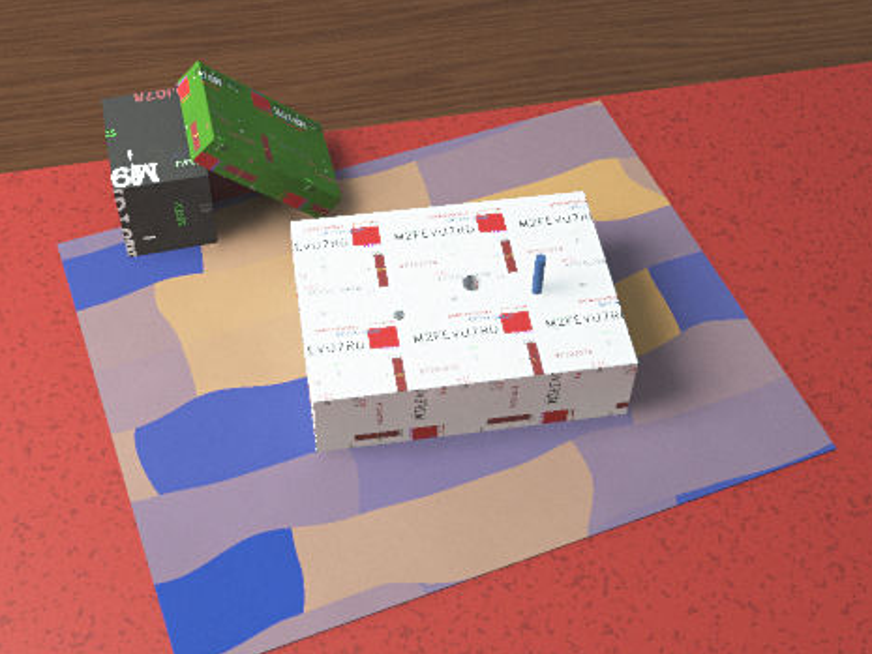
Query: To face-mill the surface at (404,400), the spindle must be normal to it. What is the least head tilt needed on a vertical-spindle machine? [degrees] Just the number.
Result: 89
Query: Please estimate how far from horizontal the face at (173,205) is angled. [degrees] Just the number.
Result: 90
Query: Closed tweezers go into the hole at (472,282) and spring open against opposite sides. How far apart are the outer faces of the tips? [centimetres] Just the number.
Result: 1.0
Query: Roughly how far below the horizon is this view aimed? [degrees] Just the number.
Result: 53
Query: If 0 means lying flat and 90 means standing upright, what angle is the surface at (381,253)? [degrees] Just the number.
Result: 0
